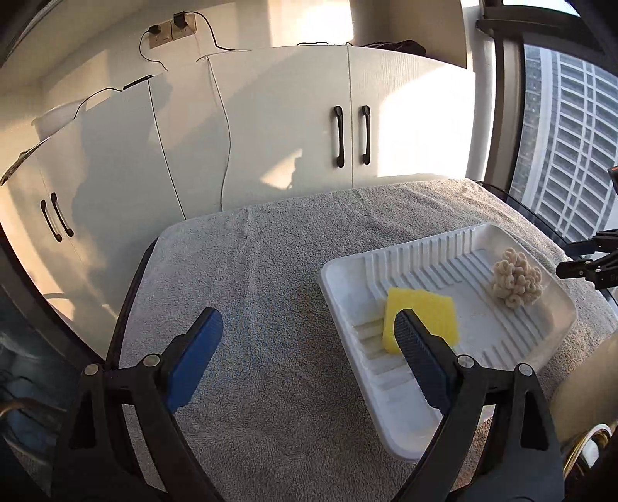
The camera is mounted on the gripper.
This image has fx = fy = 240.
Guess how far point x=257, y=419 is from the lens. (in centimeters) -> 14.4 cm.
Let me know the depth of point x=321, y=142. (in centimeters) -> 44.6 cm.
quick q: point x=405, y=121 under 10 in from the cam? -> No.
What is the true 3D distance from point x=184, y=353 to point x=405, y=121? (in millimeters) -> 565 mm.
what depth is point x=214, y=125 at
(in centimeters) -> 37.6 cm.
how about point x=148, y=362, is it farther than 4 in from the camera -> No.
